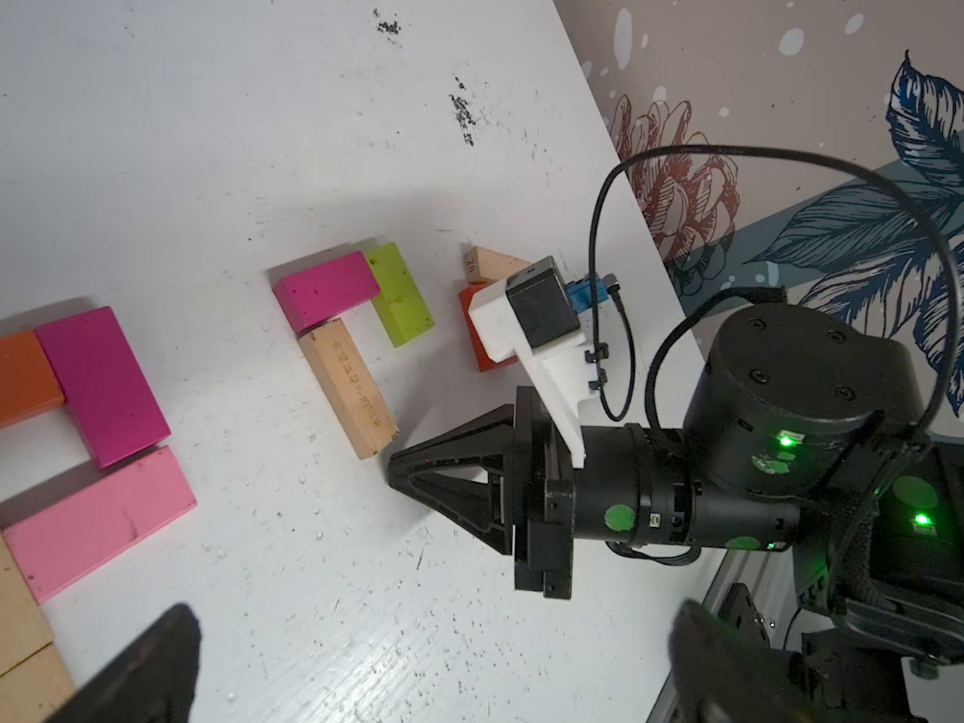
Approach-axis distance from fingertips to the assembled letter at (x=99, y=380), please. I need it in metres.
0.115 metres

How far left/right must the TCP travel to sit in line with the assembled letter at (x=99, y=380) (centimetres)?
Left: 13.9 centimetres

